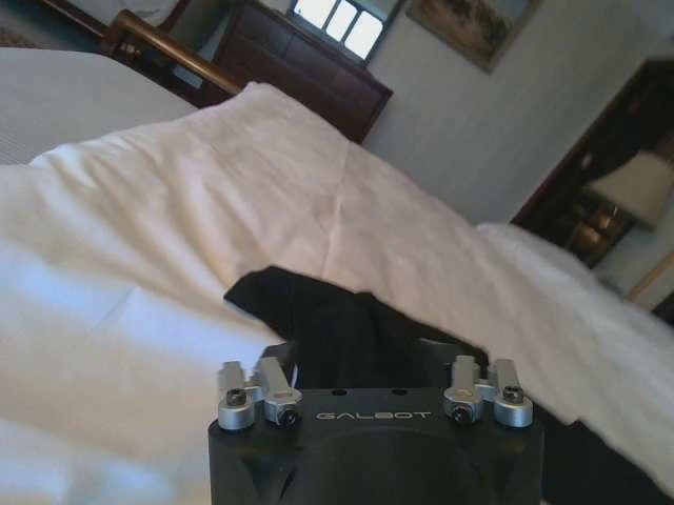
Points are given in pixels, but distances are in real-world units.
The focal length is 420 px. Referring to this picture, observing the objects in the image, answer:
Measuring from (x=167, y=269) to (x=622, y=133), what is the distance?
384.5 centimetres

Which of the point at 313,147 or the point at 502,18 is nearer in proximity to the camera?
the point at 313,147

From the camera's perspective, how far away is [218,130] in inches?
27.19

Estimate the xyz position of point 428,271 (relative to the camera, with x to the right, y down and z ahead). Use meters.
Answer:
(0.144, 0.021, 0.672)

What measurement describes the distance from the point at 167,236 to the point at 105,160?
0.117 m

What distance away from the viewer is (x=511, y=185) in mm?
3561

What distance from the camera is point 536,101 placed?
129.42 inches

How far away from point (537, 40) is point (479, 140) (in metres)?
0.816

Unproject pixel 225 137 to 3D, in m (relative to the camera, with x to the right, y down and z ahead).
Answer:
(-0.187, -0.201, 0.684)

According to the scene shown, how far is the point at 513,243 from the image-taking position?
150.5 cm

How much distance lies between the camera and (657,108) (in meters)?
3.091

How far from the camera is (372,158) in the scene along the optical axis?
1.365 metres

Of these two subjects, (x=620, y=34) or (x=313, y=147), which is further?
(x=620, y=34)

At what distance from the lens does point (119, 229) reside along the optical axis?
12.19 inches

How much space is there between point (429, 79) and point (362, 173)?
8.437 ft

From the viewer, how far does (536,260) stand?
136.4cm

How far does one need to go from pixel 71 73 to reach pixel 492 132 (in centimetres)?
309.9

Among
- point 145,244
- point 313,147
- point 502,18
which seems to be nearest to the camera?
point 145,244

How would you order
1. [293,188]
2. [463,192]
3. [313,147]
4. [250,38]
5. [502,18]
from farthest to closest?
[463,192] > [502,18] > [250,38] > [313,147] > [293,188]

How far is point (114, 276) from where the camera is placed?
267 millimetres

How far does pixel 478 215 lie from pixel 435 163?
62.1 cm

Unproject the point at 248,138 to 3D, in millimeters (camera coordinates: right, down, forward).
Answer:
(-170, -225, 774)

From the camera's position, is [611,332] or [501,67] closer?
[611,332]
